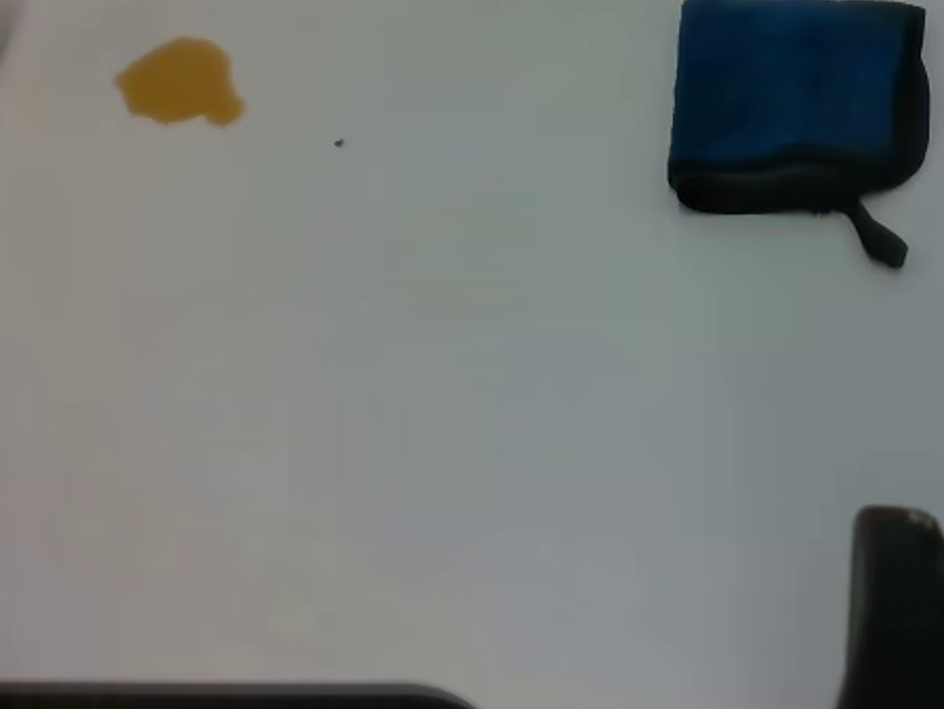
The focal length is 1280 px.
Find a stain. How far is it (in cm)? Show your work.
Pixel: (181, 83)
Edge pixels: (127, 106), (233, 71)
Apparent span = sqrt((233 - 127)**2 + (106 - 71)**2) = 112 px
Actual span ~ 5.1 cm
Depth = focal length * actual span / apparent span = 1280 * 5.1 / 112 = 58.3 cm
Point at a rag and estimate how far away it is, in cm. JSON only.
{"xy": [797, 108], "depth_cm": 56.5}
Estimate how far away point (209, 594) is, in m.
0.486
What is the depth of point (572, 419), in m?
0.516
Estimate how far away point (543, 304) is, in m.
0.544
